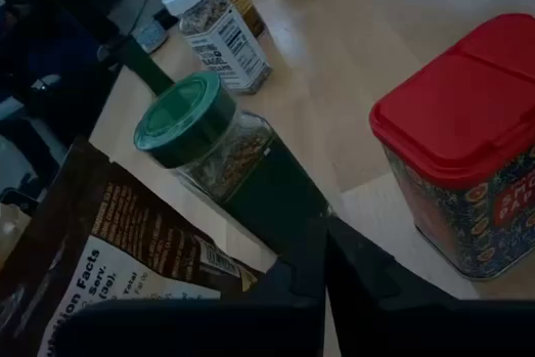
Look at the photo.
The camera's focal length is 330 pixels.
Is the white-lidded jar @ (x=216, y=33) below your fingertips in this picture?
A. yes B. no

B

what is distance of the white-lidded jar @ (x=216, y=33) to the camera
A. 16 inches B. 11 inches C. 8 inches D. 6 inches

B

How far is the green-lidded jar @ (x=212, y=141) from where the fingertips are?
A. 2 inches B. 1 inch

A

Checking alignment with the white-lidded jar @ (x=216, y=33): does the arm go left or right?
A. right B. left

B

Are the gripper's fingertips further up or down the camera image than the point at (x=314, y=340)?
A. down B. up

B

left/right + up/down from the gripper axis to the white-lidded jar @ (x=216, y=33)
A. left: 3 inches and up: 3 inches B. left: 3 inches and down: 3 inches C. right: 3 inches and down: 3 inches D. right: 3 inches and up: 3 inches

A

